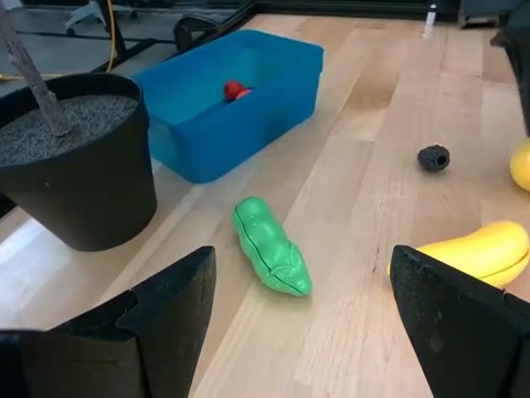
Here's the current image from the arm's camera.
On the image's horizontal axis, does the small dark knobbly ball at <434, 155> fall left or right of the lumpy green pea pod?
right
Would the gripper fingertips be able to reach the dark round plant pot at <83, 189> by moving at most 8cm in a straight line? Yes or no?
no
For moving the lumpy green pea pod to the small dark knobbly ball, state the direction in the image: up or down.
up
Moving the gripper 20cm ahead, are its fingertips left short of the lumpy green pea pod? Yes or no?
no
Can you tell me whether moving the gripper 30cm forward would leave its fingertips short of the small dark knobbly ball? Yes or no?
no
